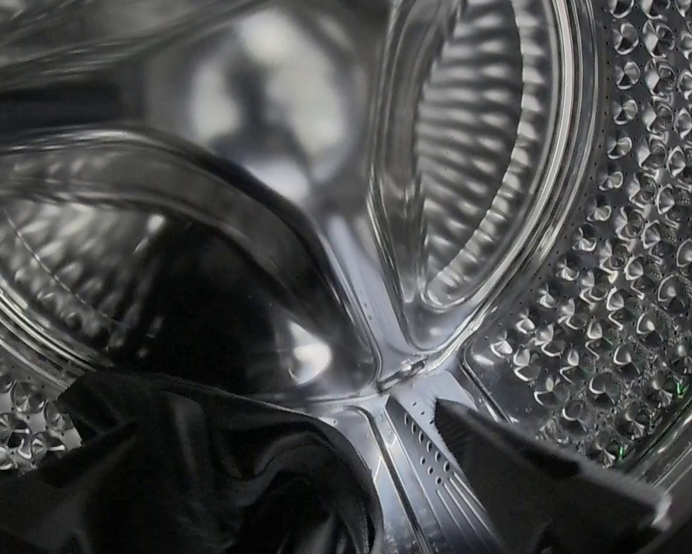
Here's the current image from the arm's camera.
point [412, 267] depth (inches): 8.2
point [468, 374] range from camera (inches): 10.6
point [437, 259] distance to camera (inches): 8.9
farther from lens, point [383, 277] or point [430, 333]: point [430, 333]
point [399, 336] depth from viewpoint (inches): 9.4
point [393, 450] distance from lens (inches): 9.2
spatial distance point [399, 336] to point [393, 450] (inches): 3.7
